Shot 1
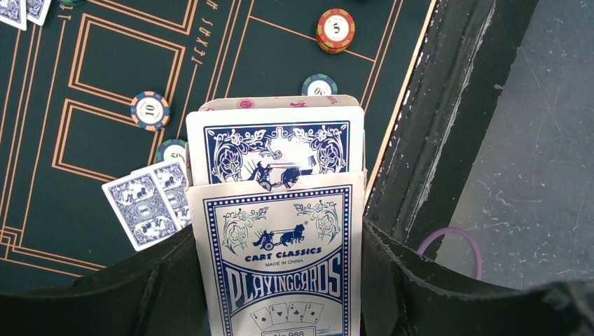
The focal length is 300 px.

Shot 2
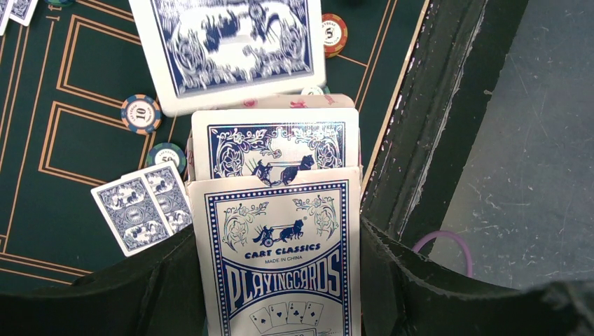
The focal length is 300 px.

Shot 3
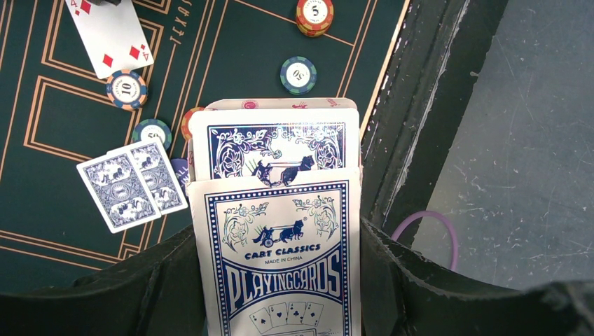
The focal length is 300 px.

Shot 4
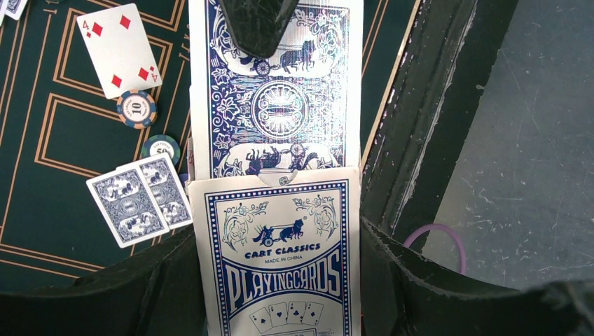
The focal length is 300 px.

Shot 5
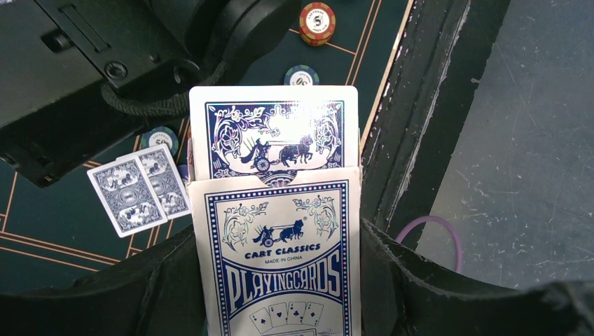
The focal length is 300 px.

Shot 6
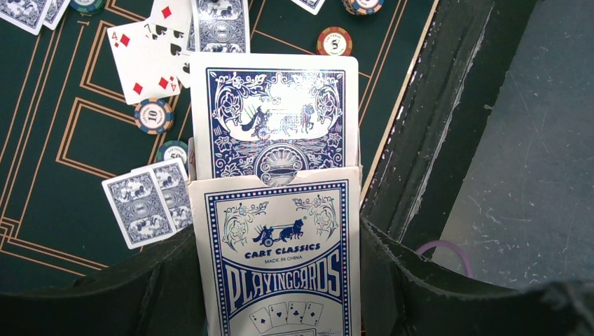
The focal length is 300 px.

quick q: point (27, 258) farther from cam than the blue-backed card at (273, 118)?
yes
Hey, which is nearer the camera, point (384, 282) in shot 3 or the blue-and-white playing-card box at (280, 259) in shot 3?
point (384, 282) in shot 3
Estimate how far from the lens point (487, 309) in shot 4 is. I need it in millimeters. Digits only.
44
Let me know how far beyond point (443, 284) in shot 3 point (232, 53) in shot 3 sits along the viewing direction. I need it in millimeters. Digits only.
268
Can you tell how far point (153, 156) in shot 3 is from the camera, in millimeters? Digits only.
333
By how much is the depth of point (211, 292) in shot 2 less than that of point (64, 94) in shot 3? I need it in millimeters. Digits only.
209
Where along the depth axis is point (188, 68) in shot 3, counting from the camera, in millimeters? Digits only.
333
